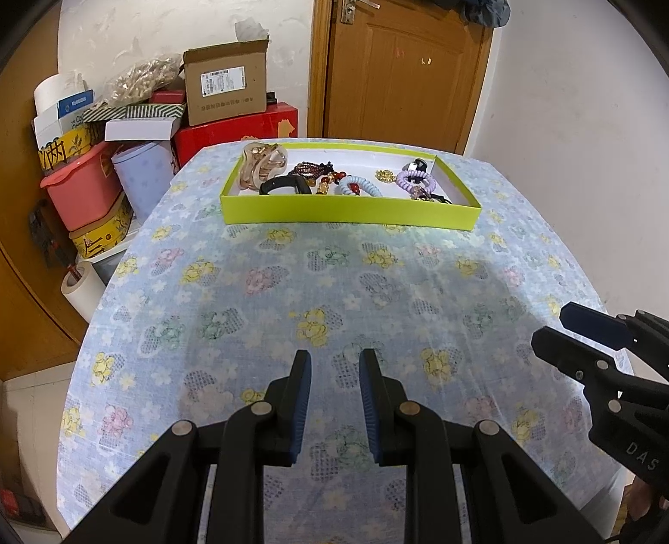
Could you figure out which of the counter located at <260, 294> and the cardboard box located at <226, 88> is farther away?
The cardboard box
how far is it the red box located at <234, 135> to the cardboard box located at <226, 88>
16.3 centimetres
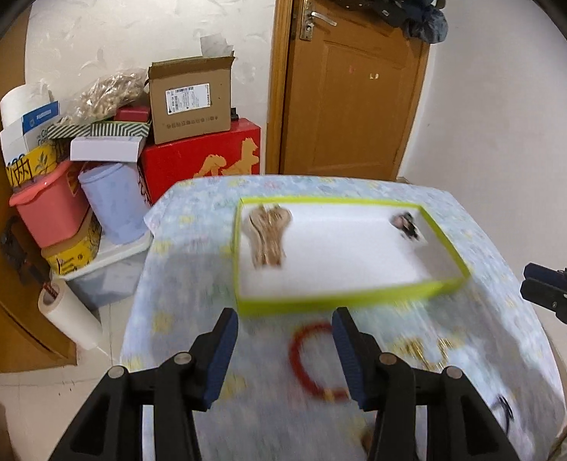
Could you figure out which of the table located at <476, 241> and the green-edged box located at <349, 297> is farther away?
The table
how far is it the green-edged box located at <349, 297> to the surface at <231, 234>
16.6 centimetres
